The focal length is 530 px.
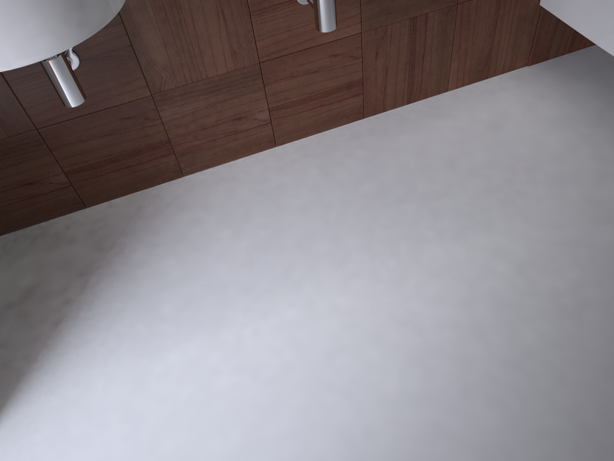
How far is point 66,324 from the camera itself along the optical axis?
1400mm

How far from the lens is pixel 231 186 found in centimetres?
167

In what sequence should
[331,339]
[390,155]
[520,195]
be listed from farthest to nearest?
[390,155] → [520,195] → [331,339]

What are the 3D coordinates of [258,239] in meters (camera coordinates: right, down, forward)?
(-0.14, 0.03, 1.51)

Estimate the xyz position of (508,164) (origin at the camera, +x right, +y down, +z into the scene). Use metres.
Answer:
(0.61, -0.20, 1.60)

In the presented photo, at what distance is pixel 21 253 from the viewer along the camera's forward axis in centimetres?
158

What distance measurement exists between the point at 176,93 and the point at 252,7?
315mm

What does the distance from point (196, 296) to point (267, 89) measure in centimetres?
65

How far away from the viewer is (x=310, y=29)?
58.9 inches

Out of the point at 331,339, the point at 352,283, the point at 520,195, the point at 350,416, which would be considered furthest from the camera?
the point at 520,195

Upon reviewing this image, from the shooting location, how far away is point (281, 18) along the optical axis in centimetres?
144

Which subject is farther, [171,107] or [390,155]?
[390,155]

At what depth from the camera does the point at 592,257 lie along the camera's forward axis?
53.6 inches

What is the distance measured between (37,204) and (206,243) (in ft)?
1.76

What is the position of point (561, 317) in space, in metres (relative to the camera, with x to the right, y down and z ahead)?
(0.60, 0.21, 1.26)

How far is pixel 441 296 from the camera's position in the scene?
1.33 metres

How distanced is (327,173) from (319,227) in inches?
8.7

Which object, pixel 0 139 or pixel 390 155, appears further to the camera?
pixel 390 155

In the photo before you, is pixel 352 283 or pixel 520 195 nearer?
pixel 352 283

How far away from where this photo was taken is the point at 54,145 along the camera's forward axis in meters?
1.48

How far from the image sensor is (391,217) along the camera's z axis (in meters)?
1.52

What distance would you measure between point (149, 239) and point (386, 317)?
73 centimetres

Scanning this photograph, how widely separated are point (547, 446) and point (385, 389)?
34cm
